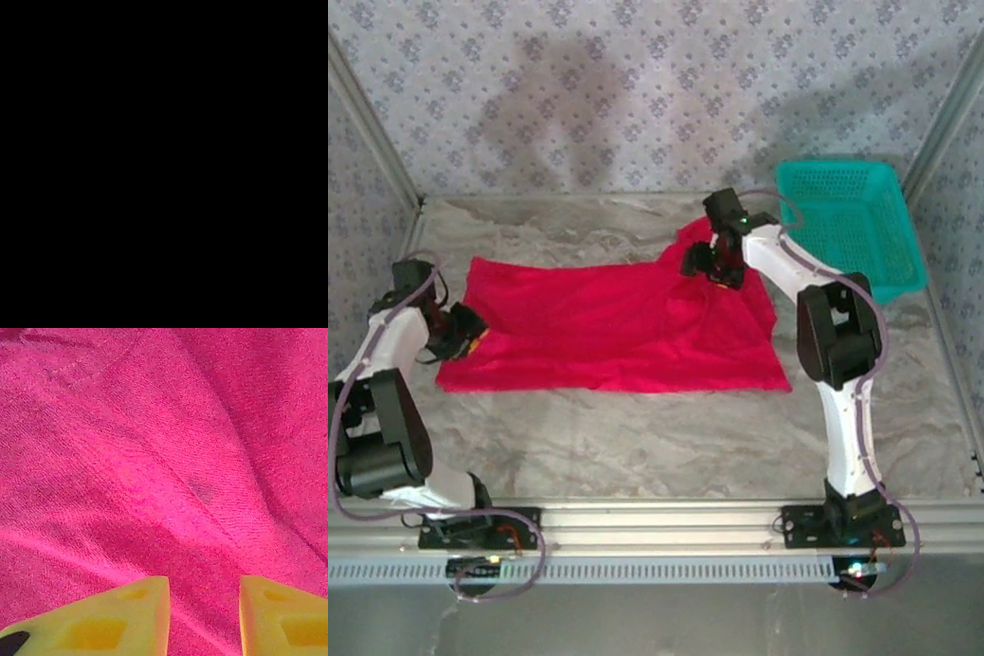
camera depth of the red cloth at (204, 418): 15 centimetres
Wrist-cam up/down from the gripper's centerline toward the red cloth at (204, 418): Up
